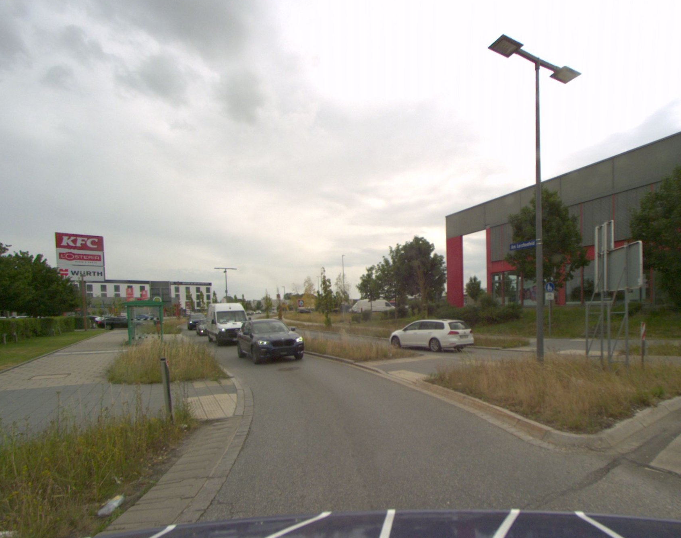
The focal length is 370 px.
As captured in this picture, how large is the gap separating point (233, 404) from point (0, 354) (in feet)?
54.0

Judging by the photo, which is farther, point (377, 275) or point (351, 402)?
point (377, 275)

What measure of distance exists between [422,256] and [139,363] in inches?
950

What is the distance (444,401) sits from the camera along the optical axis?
262 inches

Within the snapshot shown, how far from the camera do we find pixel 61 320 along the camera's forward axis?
122 ft

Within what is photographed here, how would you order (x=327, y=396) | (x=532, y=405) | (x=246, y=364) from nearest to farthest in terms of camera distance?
(x=532, y=405)
(x=327, y=396)
(x=246, y=364)

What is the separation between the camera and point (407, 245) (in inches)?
1324

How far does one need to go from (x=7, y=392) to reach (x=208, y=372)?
4503 mm

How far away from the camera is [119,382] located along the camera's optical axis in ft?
33.7

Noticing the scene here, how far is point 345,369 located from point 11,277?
21.2m

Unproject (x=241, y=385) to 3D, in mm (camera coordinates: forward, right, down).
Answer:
(10515, -2710, 3309)

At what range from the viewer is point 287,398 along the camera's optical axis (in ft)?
27.1

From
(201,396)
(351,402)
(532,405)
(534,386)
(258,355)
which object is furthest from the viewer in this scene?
(258,355)

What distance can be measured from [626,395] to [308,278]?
58.7 metres

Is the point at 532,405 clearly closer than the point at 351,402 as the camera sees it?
Yes

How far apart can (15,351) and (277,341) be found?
13.9m

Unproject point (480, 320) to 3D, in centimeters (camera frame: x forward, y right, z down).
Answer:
(2826, 1155, 405)

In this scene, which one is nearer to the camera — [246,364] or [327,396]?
[327,396]

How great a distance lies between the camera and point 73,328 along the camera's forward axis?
131 ft

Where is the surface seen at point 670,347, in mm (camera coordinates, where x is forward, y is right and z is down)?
(11855, 12448, 2835)

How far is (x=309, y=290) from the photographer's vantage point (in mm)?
62744

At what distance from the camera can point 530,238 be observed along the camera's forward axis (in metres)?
22.3

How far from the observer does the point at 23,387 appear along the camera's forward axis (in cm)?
1061
